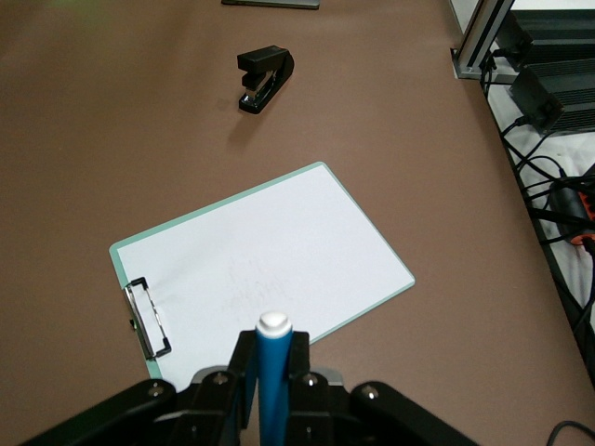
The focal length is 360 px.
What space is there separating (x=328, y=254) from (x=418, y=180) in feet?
0.614

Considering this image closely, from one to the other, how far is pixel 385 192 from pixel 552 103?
12.78 inches

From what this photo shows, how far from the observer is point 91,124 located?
55.3 cm

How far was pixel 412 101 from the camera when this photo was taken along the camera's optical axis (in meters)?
0.622

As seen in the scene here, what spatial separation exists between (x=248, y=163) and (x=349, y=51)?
1.130 feet

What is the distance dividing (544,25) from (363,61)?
0.357 meters

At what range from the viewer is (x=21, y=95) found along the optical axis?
1.907ft

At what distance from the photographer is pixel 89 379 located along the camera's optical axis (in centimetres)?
35.8

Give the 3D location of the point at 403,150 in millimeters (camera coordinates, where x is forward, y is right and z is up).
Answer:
(557, 161, 116)

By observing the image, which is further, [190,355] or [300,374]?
[190,355]

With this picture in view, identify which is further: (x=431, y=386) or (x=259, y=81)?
(x=259, y=81)

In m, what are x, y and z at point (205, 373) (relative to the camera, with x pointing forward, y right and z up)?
(0.129, -0.034, -0.053)

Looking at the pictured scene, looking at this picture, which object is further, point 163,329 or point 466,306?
point 466,306

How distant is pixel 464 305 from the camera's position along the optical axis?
0.422m

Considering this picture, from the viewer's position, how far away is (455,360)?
0.387 metres

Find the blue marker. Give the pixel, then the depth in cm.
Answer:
[273, 383], 15.4 cm

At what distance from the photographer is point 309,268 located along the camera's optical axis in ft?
1.427

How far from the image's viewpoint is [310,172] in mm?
520
